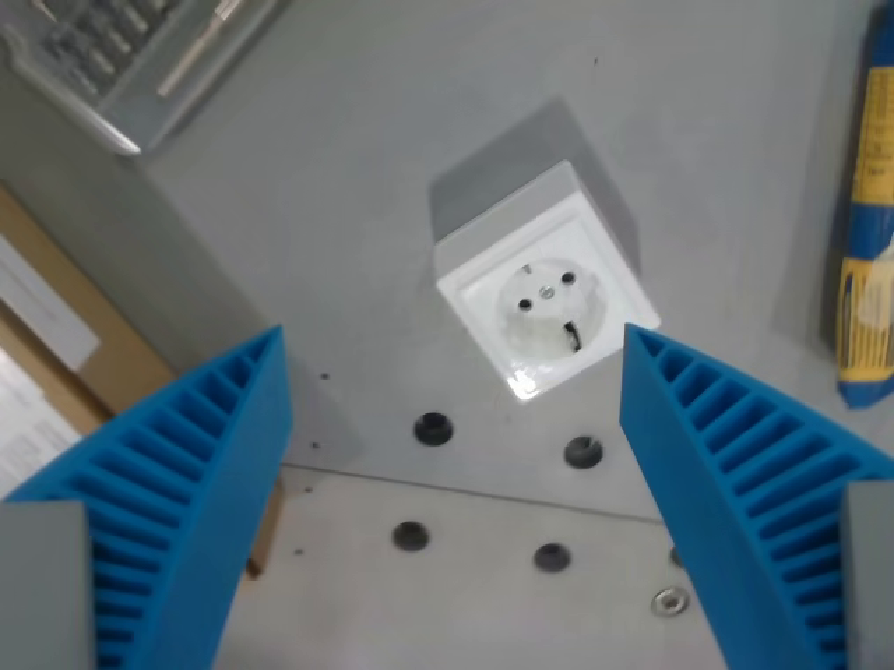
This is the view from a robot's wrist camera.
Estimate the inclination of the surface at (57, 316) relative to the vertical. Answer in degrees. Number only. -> 3
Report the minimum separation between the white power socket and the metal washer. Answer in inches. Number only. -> 6
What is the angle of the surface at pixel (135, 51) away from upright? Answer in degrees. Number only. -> 87
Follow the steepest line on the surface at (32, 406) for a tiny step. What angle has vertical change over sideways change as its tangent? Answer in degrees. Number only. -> 2
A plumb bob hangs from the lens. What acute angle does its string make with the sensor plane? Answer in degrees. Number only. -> 66
